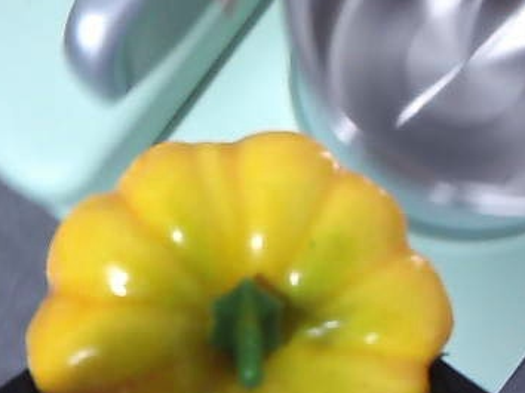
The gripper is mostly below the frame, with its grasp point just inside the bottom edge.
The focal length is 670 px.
The yellow-orange pumpkin is located 27 millimeters from the end effector's fingertips.
